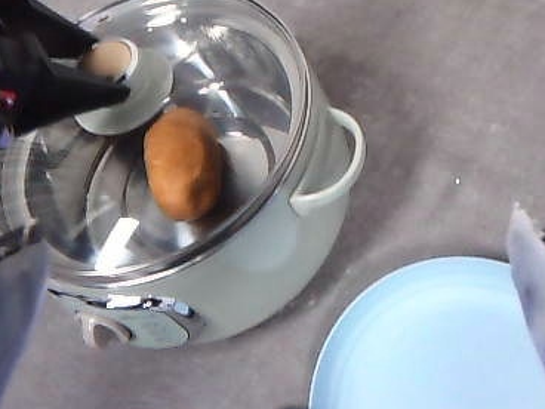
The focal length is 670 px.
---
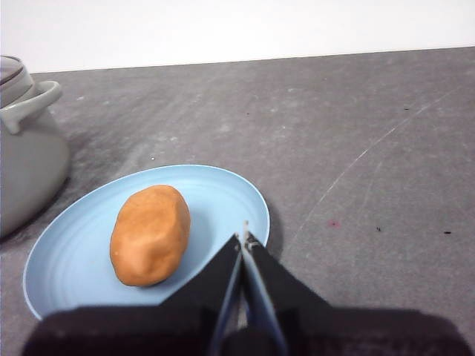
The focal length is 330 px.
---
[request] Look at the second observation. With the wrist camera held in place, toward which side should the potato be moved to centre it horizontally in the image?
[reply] right
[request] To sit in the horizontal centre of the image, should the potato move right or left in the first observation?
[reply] right
